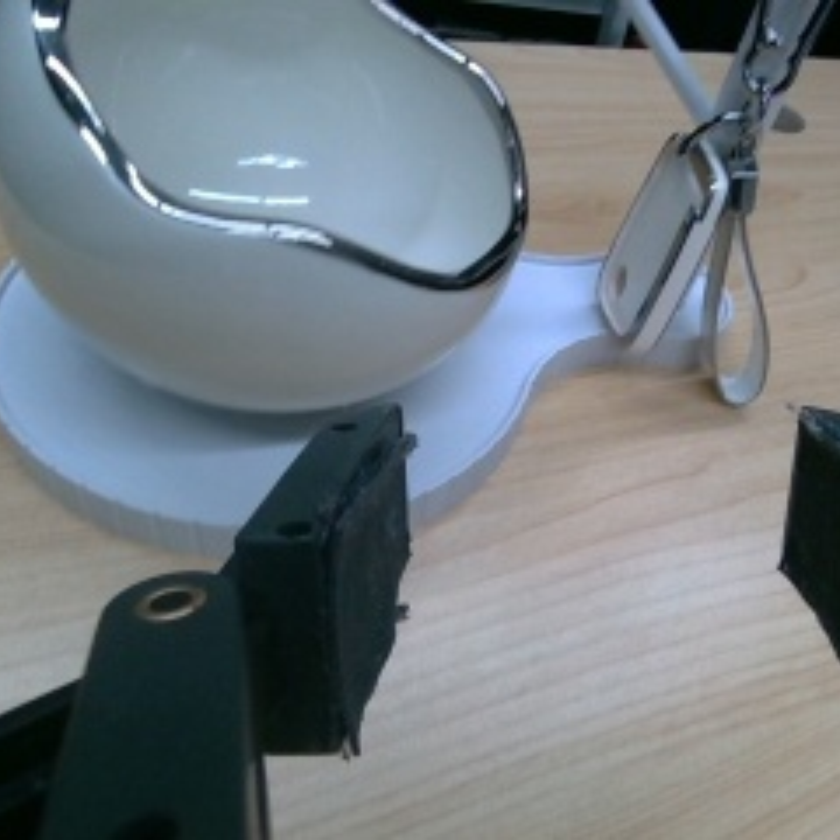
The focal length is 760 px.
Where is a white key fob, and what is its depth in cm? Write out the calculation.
Pixel: (666, 232)
Opposite edges: (617, 332), (709, 148)
Size in pixels = sqrt((709 - 617)^2 + (332 - 148)^2) = 206 px
Physical size: about 6.7 cm
Distance = focal length * physical size / size in pixels = 760 * 6.7 / 206 = 24.7 cm
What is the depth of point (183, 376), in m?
0.178
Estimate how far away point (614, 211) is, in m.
0.363
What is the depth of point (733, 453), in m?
0.269
